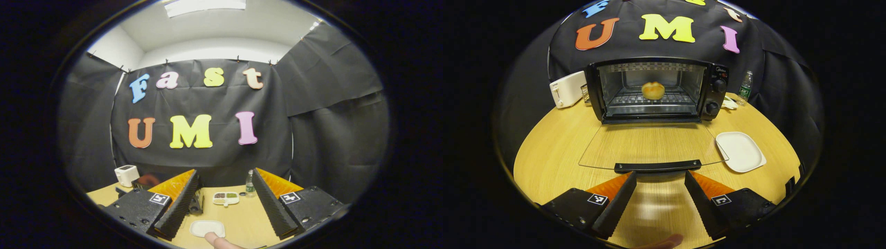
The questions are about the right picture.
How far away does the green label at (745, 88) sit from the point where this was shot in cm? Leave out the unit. 37.4
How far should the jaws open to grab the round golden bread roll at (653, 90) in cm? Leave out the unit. 6.7
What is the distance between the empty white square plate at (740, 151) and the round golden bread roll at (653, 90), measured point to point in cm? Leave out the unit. 28.8
